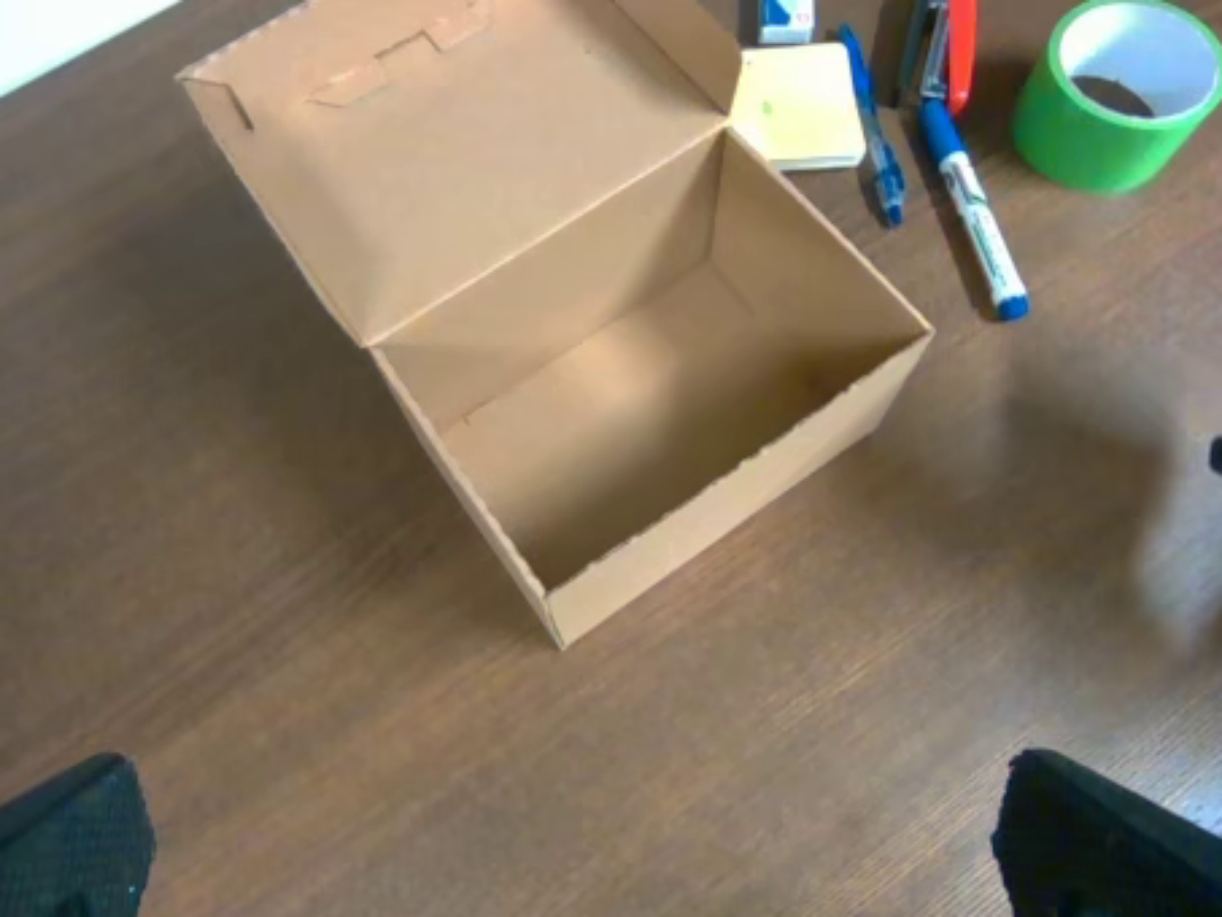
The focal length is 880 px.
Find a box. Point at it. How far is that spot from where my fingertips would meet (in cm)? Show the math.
Where the fingertips would meet: pixel (575, 797), depth ≈ 9.5 cm
Box: pixel (627, 324), depth ≈ 47.2 cm
Ahead = object depth - fingertip depth = 47.2 - 9.5 = 37.7 cm
Right of the fingertips ≈ 2.4 cm
Down from the fingertips ≈ -12.1 cm
Straight-line distance = √(ahead² + right² + down²) = √(37.7² + 2.4² + (-12.1)²) = 39.7 cm
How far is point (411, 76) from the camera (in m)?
0.40
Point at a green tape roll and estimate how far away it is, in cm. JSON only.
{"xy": [1137, 52], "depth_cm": 48.3}
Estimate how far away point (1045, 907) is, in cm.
8.7
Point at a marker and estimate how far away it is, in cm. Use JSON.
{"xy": [1010, 300], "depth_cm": 45.0}
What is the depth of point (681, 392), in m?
0.46
